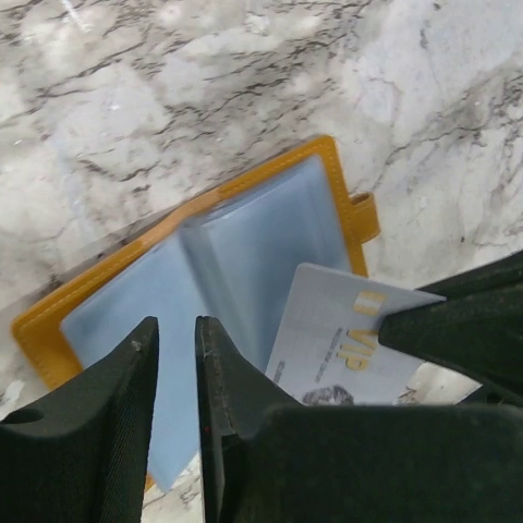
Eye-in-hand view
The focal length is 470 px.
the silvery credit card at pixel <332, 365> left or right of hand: Right.
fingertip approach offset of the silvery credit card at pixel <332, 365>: 1 cm.
